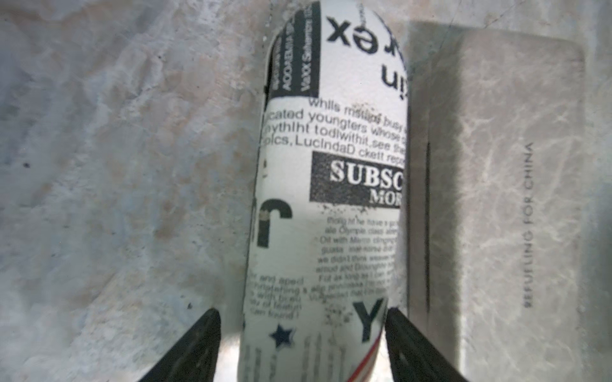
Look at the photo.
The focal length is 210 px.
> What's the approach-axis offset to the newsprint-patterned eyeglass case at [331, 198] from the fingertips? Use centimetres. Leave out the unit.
0.8
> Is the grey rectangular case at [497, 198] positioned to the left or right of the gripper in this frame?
right
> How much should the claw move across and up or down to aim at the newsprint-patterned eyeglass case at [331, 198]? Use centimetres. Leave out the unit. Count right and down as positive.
+1.1, -5.2
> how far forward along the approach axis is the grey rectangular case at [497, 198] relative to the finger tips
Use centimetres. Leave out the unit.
1.9
